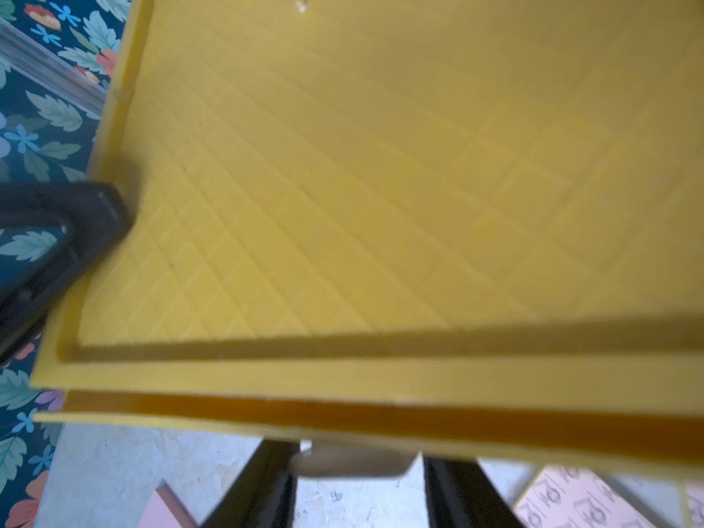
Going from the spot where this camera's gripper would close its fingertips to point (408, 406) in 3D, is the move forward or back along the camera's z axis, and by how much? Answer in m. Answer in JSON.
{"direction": "back", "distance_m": 0.045}

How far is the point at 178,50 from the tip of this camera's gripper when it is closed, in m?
0.140

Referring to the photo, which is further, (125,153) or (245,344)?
(125,153)

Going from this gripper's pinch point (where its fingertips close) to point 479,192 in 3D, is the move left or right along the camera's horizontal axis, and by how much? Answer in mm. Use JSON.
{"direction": "right", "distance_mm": 21}

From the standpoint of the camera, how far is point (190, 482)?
1.083ft

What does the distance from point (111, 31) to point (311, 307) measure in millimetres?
572

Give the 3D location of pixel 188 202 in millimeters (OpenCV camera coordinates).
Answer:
(-47, -17, 85)

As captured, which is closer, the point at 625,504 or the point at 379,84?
the point at 379,84

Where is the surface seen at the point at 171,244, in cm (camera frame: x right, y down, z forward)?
(-5.1, -0.5, 8.4)

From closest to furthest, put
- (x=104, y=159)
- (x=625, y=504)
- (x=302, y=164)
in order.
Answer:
(x=302, y=164)
(x=104, y=159)
(x=625, y=504)

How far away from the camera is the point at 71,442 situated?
1.411ft

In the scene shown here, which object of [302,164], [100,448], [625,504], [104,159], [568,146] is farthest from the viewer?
[100,448]

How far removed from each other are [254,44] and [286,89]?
0.025 metres

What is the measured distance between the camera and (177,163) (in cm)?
9.2

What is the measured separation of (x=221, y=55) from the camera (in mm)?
96

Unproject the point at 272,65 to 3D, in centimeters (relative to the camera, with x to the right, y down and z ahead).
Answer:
(-2.3, -5.3, 8.3)

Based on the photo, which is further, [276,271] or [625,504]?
[625,504]

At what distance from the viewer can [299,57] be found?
79 mm

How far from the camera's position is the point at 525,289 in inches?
1.84

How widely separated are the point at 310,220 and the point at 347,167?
1.3 centimetres

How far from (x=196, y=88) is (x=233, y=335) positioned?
0.261 ft

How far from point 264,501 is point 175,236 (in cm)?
6.8

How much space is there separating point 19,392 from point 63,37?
20.05 inches

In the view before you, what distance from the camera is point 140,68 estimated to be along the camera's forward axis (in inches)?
4.69

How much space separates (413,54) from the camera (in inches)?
2.50

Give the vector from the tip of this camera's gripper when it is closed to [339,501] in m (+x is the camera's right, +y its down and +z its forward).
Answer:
(-0.012, 0.145, 0.166)

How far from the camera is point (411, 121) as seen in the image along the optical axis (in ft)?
0.197
